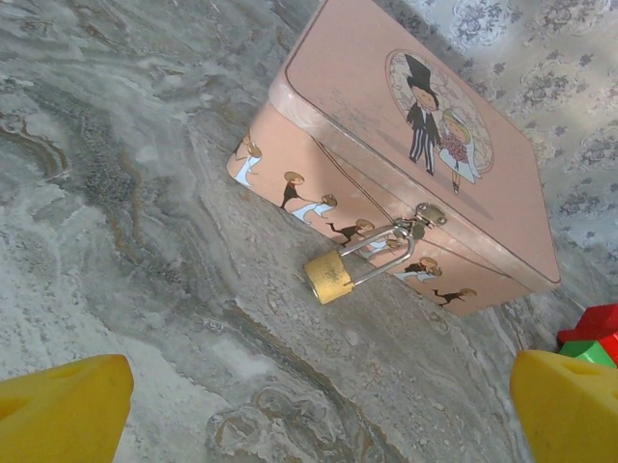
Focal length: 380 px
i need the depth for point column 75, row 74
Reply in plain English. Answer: Point column 75, row 74 has a depth from the camera of 230 millimetres.
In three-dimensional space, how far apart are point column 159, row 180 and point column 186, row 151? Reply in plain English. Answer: The straight-line distance between point column 159, row 180 and point column 186, row 151 is 32 millimetres.
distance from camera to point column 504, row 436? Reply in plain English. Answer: From the viewpoint of this photo, point column 504, row 436 is 305 millimetres away.
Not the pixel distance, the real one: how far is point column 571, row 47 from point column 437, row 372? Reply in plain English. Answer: The vector from point column 571, row 47 to point column 437, row 372 has a length of 375 millimetres.
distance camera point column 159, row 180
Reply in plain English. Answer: From the lens, point column 159, row 180 is about 231 millimetres away.
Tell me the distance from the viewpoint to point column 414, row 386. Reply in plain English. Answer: The camera is separated from point column 414, row 386 by 274 millimetres.
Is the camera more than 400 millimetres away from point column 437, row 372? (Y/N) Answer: N
